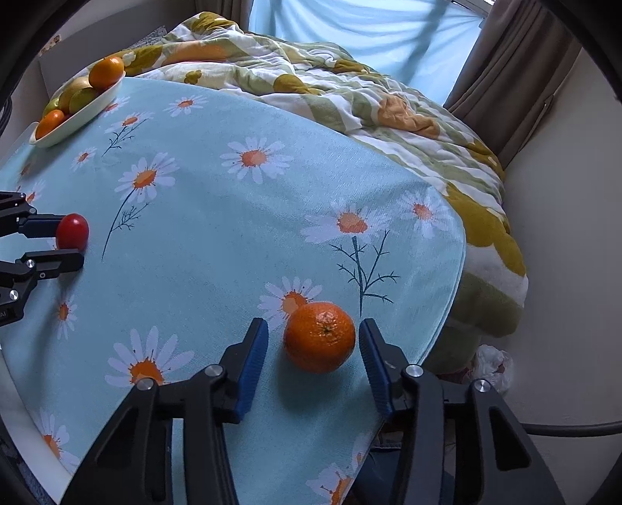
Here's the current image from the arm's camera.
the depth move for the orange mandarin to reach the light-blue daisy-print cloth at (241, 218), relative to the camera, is farther
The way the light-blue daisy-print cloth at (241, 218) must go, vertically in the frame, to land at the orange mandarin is down.
